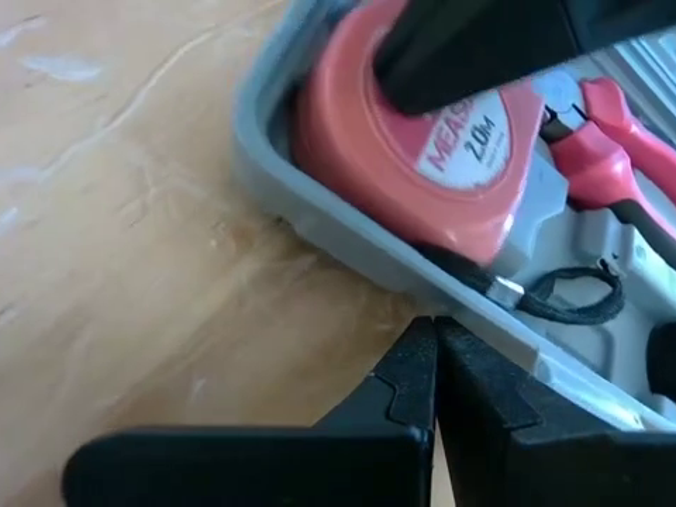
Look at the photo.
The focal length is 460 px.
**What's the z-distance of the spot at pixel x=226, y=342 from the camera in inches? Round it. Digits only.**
4

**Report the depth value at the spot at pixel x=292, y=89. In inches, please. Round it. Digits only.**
4

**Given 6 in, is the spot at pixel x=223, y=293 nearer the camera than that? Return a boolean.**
True

